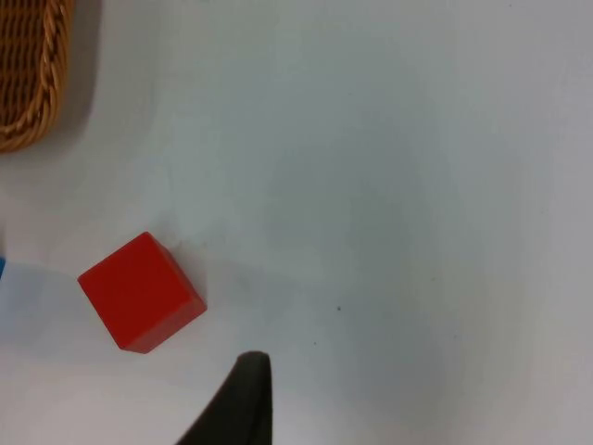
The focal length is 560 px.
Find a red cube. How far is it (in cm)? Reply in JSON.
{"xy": [141, 294], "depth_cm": 32.0}
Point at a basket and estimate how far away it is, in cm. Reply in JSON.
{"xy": [33, 25], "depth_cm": 41.3}
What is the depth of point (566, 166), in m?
0.387
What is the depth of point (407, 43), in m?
0.416
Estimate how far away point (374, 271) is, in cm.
37.1
